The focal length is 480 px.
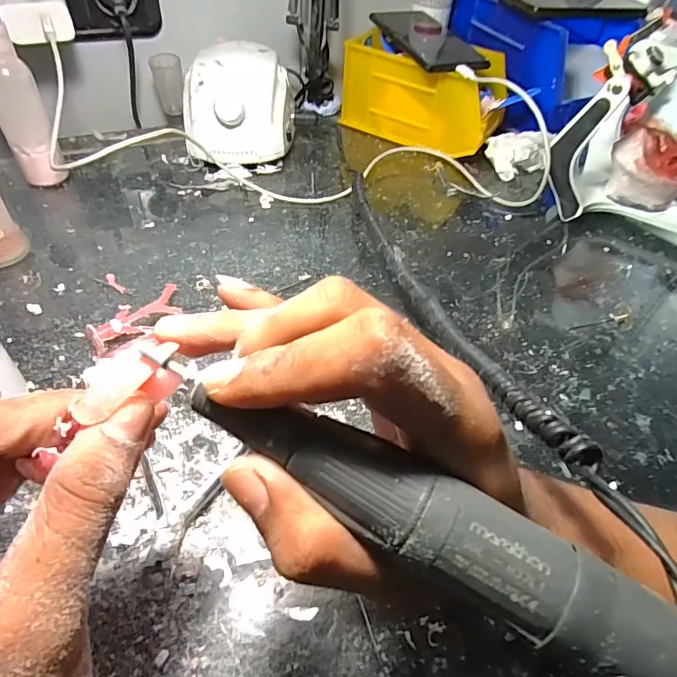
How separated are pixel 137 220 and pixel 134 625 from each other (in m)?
0.325

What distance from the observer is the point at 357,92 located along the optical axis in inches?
21.53

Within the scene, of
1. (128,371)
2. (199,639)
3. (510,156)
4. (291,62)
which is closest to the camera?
(128,371)

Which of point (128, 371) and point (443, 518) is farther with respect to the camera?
point (128, 371)

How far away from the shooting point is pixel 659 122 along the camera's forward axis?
0.404 meters

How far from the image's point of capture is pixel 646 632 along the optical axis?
110 mm

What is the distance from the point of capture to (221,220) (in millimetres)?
436

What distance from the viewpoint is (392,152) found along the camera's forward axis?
0.539 meters

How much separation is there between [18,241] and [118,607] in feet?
0.952

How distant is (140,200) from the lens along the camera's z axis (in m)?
0.445

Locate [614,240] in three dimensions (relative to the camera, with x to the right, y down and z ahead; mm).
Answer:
(266, -94, 458)

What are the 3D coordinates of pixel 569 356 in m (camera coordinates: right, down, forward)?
(0.172, 0.013, 0.352)

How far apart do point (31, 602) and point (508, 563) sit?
0.116 m

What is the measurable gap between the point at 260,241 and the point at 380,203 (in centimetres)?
13.1

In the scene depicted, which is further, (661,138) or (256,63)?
(256,63)

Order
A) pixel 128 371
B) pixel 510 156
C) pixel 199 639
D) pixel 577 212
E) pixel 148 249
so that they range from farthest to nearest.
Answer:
pixel 510 156
pixel 577 212
pixel 148 249
pixel 199 639
pixel 128 371

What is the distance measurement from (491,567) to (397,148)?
1.669ft

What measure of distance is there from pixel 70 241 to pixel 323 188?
23.4 centimetres

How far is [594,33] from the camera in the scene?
1.910 feet

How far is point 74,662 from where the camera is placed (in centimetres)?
12.4

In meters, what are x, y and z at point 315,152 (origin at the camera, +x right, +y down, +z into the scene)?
(-0.025, -0.205, 0.531)

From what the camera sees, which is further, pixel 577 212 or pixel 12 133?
pixel 577 212

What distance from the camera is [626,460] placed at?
0.966ft
